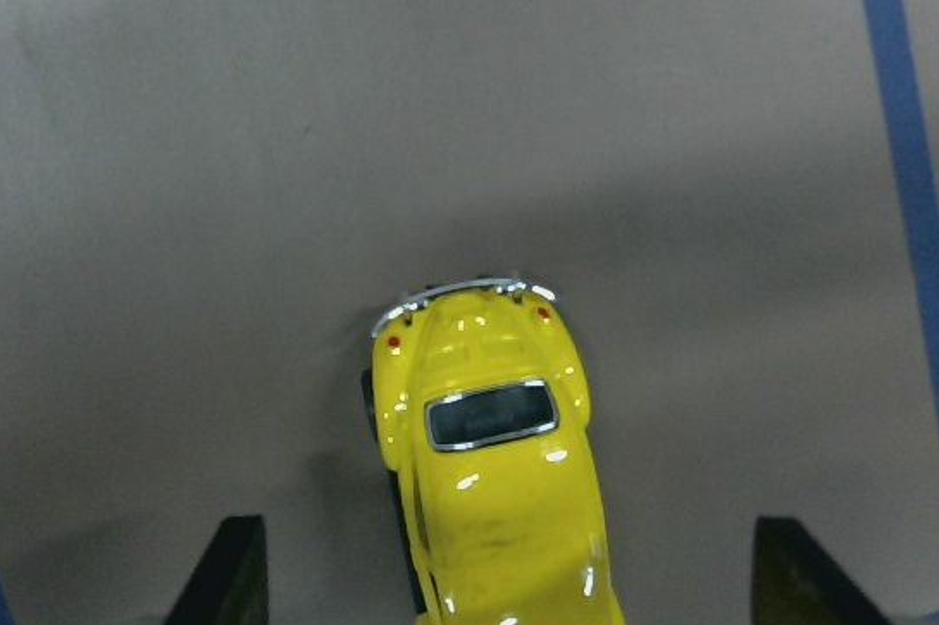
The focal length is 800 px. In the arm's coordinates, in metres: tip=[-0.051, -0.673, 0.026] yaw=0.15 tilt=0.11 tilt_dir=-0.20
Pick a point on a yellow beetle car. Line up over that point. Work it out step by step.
Yellow beetle car: at (476, 389)
Spot straight below the gripper: (502, 536)
Error right in the picture ~ -0.005 m
Error up in the picture ~ 0.031 m
Picture right, in the arm's axes = (cos(yaw), sin(yaw)) = (cos(0.15), sin(0.15)) = (0.989, 0.149)
Picture up, in the arm's axes = (-sin(yaw), cos(yaw)) = (-0.149, 0.989)
Move = error right * picture right + error up * picture up = -0.005 * (0.989, 0.149) + 0.031 * (-0.149, 0.989) = (-0.010, 0.030) m
New position = tip + move = (-0.051, -0.673) + (-0.010, 0.030) = (-0.061, -0.643) m
Distance to move = sqrt((-0.010)**2 + 0.030**2) = 0.032 m
Lined up to begin with (within 0.02 m)? 0.032 >= 0.02, so no
